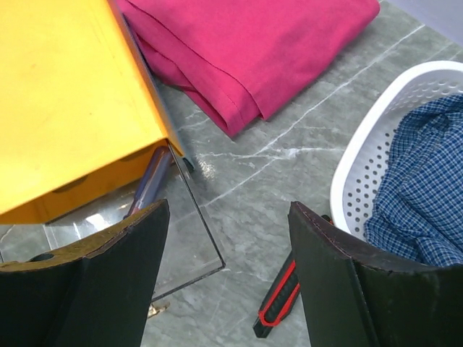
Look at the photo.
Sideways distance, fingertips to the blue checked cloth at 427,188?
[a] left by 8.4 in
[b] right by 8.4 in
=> b
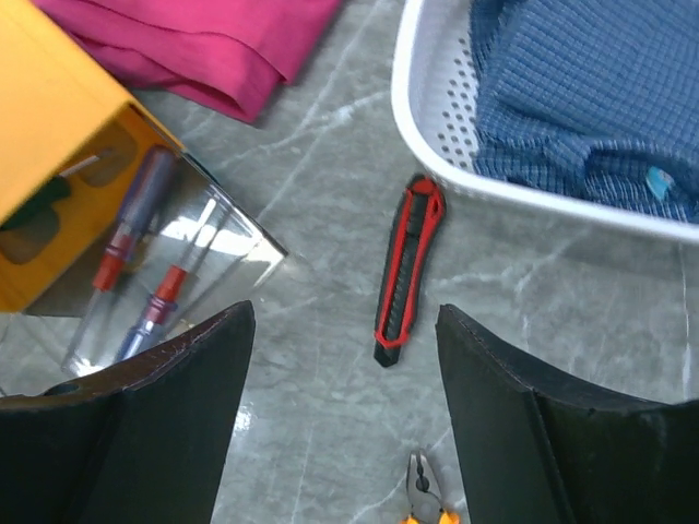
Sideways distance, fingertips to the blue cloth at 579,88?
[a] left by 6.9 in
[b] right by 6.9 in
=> b
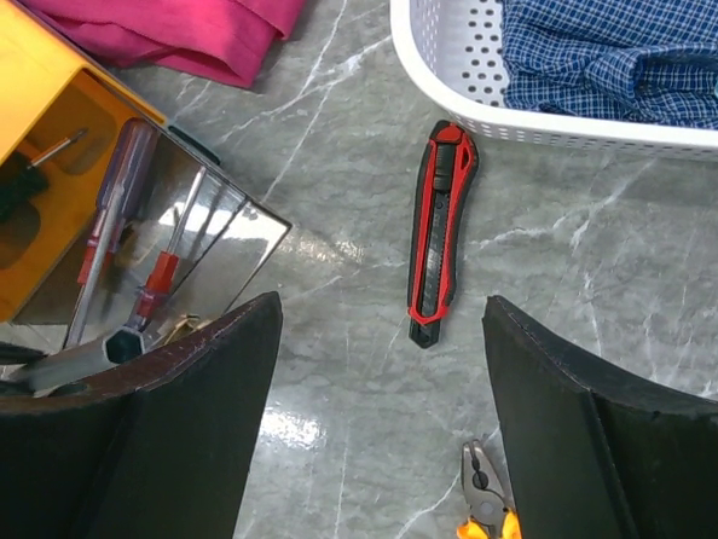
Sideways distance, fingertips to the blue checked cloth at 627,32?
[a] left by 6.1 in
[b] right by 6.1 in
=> b
